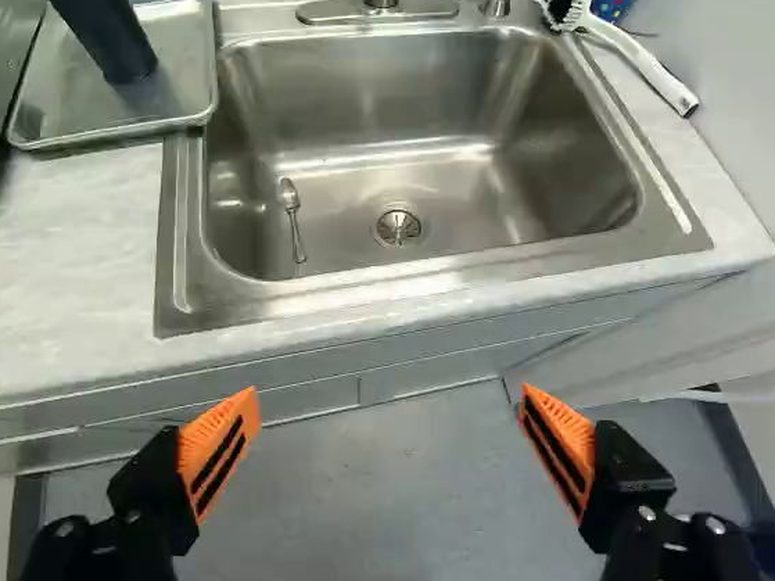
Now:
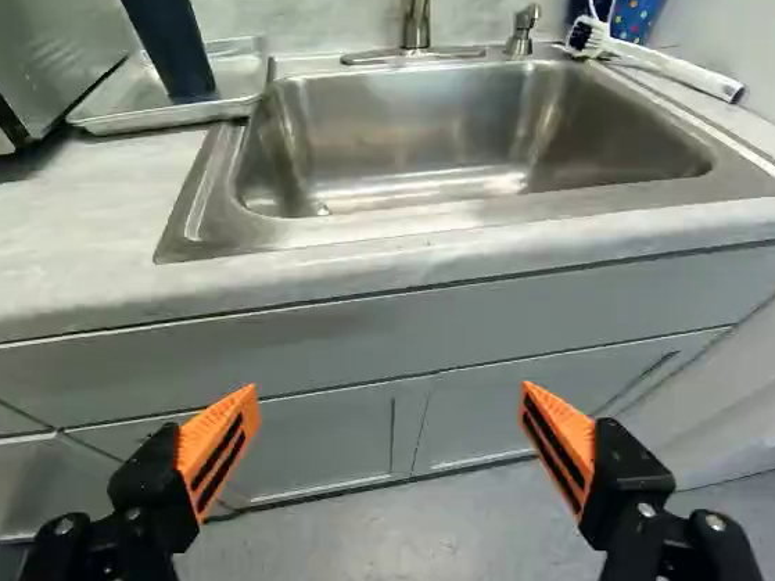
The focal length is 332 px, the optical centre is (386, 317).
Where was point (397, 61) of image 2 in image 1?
[361, 22]
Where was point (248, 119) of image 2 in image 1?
[204, 128]
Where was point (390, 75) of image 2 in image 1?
[354, 40]
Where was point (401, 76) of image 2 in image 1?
[367, 42]
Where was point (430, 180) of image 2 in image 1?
[396, 149]
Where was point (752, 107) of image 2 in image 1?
[700, 127]
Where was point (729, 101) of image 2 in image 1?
[683, 116]
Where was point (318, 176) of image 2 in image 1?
[280, 146]
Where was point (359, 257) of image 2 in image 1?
[330, 326]
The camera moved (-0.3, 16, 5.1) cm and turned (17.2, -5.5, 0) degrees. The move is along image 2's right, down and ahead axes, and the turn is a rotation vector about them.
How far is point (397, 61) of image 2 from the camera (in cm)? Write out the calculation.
Match in image 1: (361, 22)
Lens distortion: small
Corrected for the turn = (361, 22) rotated by (-17.2, 5.5, 0) degrees = (395, 167)
Disparity in y = 167 - 61 = 106 px
Pixels from centre = 167 - 317 = -150 px
Depth = (focal length * move down - pixels from centre * move ahead) / disparity = (332 * 16 - (-150) * 5.1) / 106 = (5312 - (-765)) / 106 = 6077 / 106 = 57.3 cm
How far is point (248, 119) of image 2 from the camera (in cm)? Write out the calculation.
Match in image 1: (204, 128)
Lens distortion: small
Corrected for the turn = (204, 128) rotated by (-17.2, 5.5, 0) degrees = (260, 249)
Disparity in y = 249 - 119 = 130 px
Pixels from centre = 249 - 317 = -68 px
Depth = (focal length * move down - pixels from centre * move ahead) / disparity = (332 * 16 - (-68) * 5.1) / 130 = (5312 - (-346.8)) / 130 = 5658.8 / 130 = 43.5 cm
